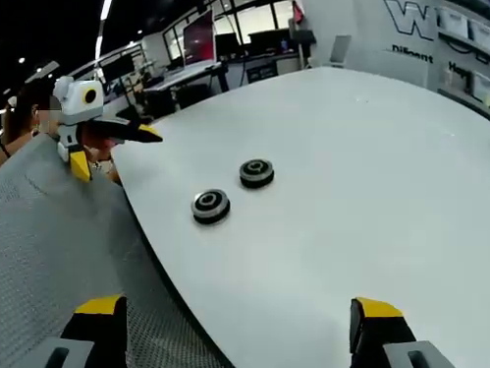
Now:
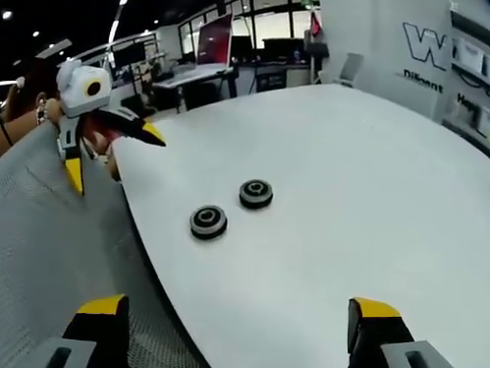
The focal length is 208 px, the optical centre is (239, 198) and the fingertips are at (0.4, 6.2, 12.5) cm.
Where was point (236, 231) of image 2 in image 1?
[239, 213]
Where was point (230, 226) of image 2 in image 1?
[233, 208]
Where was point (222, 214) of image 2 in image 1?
[223, 197]
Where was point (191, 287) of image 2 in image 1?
[197, 274]
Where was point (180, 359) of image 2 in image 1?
[201, 359]
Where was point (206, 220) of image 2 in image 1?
[207, 204]
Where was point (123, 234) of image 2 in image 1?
[131, 242]
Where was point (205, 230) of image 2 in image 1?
[207, 214]
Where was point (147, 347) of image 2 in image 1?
[165, 349]
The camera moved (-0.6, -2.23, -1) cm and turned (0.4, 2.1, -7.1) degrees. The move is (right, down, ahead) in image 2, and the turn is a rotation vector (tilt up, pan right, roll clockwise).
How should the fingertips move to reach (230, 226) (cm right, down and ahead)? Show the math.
Same point in image 1: (233, 208)
Lens distortion: small
With the camera's turn undone = (233, 208) rotated by (-0.4, -2.1, 7.1) degrees = (224, 208)
Parallax in y = 208 − 226 = -18 px
Pixels from centre = 208 − 198 = 10 px
Depth = (focal length × move down − pixels from centre × move ahead) / parallax = (208 × (-2.23) − 10 × (-1)) / (-18) = (-463.84 − (-10)) / (-18) = -453.84 / (-18) = 25.2 cm
Right of the camera = (x − centre x) × depth / focal length = (230 − 239) × 25.2 / 208 = -1.1 cm
Down from the camera = (y − centre y) × depth / focal length = (226 − 198) × 25.2 / 208 = 3.4 cm
From the fingertips = (right, down, depth) − fingertips = (-1.1, 3.4, 25.2) − (0.4, 6.2, 12.5) = (-1.5, -2.8, 12.7) cm
Is that point where the fingertips would close? no
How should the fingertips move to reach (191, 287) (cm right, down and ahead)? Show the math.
Same point in image 1: (197, 274)
Lens distortion: too large to triangulate
Depth ≈ 18.9 cm
Right of the camera ≈ -4.7 cm
Down from the camera ≈ 8.8 cm
From the fingertips = (right, down, depth) − fingertips = (-4.7, 8.8, 18.9) − (0.4, 6.2, 12.5) = (-5.1, 2.6, 6.4) cm
Is that point where the fingertips would close? no
